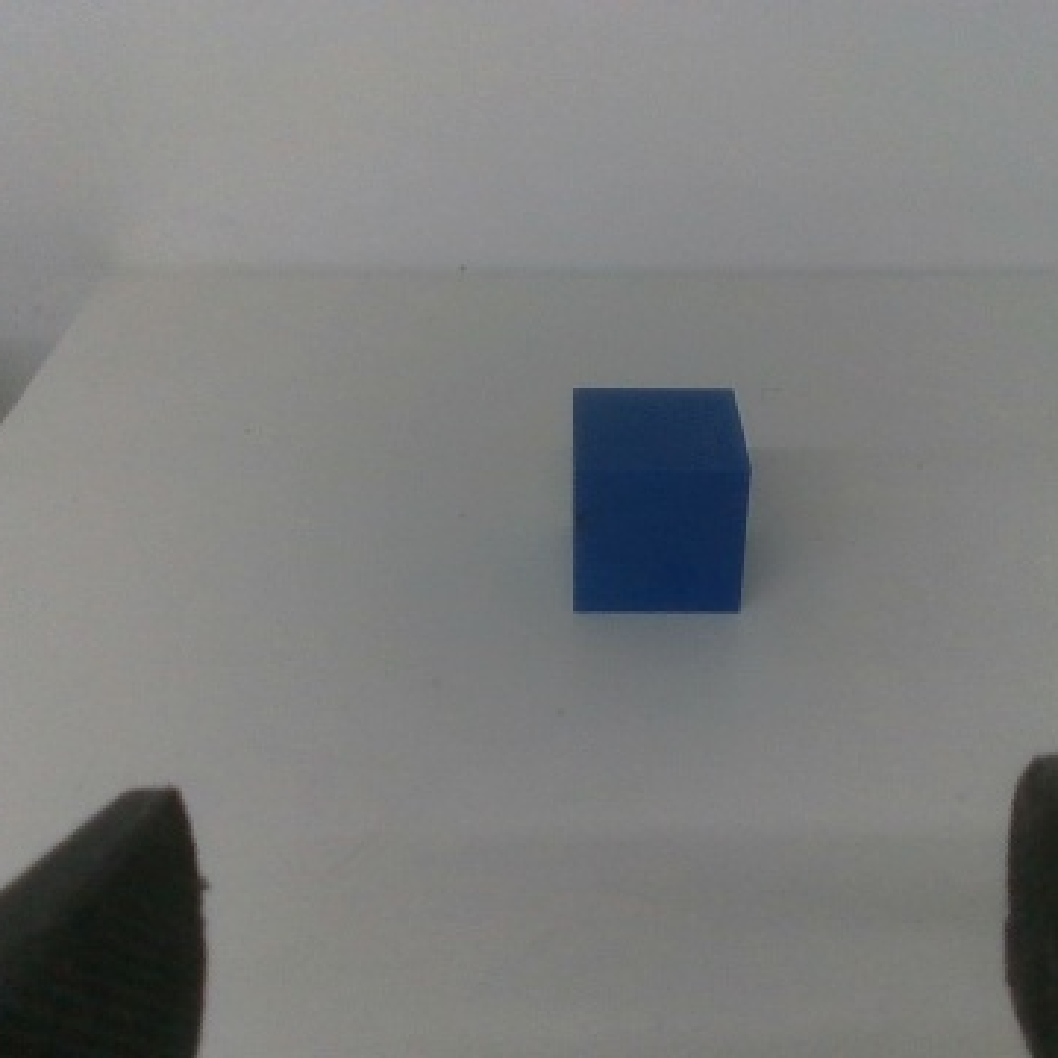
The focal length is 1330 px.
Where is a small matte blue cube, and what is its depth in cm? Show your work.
Location: (659, 501)
Edges: (662, 389), (662, 612)
Size in pixels = 612 − 389 = 223 px
Actual size ≈ 6.7 cm
Depth = focal length × actual size ÷ size in pixels = 1330 × 6.7 ÷ 223 = 40.0 cm
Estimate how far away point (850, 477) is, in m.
0.47
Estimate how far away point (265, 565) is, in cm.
42.1
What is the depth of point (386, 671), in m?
0.38
